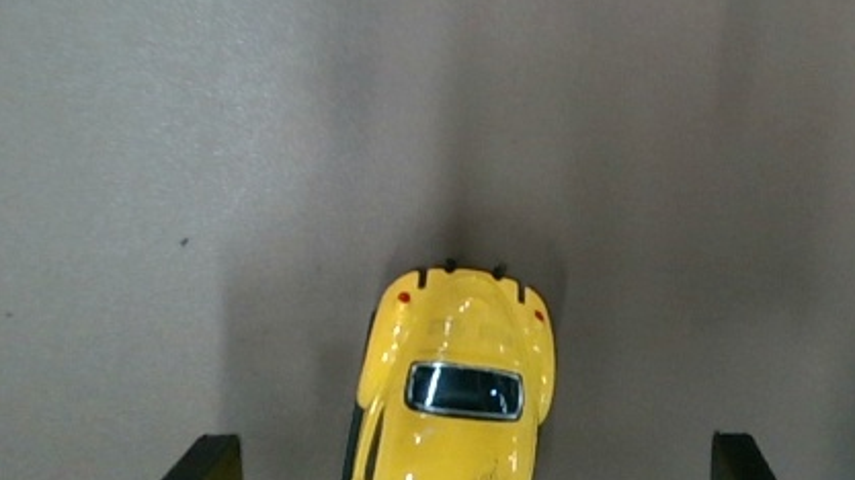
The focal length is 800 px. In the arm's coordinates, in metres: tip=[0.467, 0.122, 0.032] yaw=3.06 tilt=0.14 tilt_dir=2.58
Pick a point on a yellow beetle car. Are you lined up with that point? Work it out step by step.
Yellow beetle car: pixel (456, 380)
Going straight down, the gripper lands at: (478, 438)
Error right in the image ≈ -0.004 m
Error up in the image ≈ 0.012 m
Image right, in the arm's axes = (cos(yaw), sin(yaw)) = (cos(3.06), sin(3.06)) = (-0.997, 0.082)
Image up, in the arm's axes = (-sin(yaw), cos(yaw)) = (-0.082, -0.997)
Move = error right × image right + error up × image up = -0.004 × (-0.997, 0.082) + 0.012 × (-0.082, -0.997) = (0.003, -0.012) m
Target = tip + move = (0.467, 0.122) + (0.003, -0.012) = (0.470, 0.110) m
Length of the move = √(0.003² + (-0.012)²) = 0.012 m
Lined up (within 0.02 m)? 0.012 < 0.02, so yes
